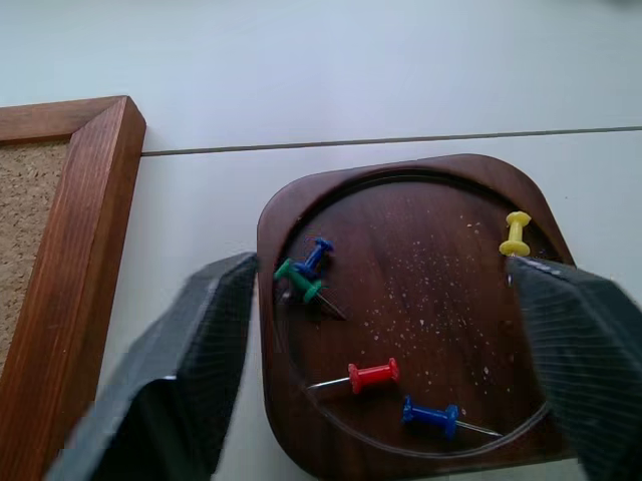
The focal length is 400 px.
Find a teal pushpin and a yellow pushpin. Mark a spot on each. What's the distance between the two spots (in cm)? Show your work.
Teal pushpin: at (311, 290), depth ≈ 13.7 cm
Yellow pushpin: at (518, 219), depth ≈ 14.4 cm
Gap across the image ≈ 8.0 cm
Depth gap = 14.4 − 13.7 = 0.7 cm
Distance = √(gap across the image² + depth gap²) = √(8.0² + 0.7²) = 8.0 cm
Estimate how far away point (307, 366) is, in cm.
12.7
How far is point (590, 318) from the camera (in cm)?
6.8
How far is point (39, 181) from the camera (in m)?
0.150
